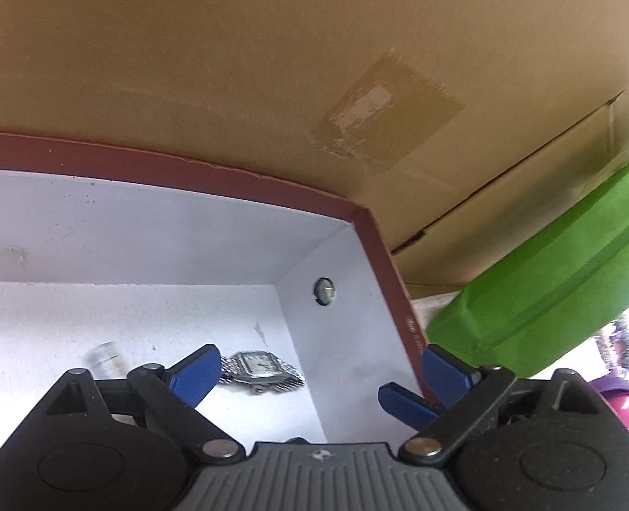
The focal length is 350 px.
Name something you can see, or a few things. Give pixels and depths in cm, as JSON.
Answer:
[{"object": "box", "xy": [105, 358], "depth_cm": 15.6}, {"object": "tall cardboard wall", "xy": [279, 68], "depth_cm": 11.1}, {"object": "silver metal wristwatch", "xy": [259, 370], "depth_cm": 20.8}, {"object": "green fabric bag", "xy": [570, 275], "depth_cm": 25.0}]

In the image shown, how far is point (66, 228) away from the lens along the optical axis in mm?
131

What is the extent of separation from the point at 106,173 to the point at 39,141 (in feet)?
0.11

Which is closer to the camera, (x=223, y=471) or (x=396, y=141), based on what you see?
(x=223, y=471)

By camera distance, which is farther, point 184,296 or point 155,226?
point 184,296

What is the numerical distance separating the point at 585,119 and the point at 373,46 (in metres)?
0.22

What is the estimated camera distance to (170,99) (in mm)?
107

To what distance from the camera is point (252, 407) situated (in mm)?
202

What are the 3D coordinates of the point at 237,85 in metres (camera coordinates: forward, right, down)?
(0.112, -0.028, -0.062)

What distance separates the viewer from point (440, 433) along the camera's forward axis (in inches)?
2.44

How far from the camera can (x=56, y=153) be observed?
0.10 m

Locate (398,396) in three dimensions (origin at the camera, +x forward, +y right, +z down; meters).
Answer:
(0.153, 0.041, 0.068)

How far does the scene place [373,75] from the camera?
0.414 feet

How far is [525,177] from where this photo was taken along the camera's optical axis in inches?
10.27

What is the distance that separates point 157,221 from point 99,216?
0.100 feet

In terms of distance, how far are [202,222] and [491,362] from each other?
0.30 m

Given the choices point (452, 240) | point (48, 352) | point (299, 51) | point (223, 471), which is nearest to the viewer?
point (223, 471)

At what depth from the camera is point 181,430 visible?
0.206ft
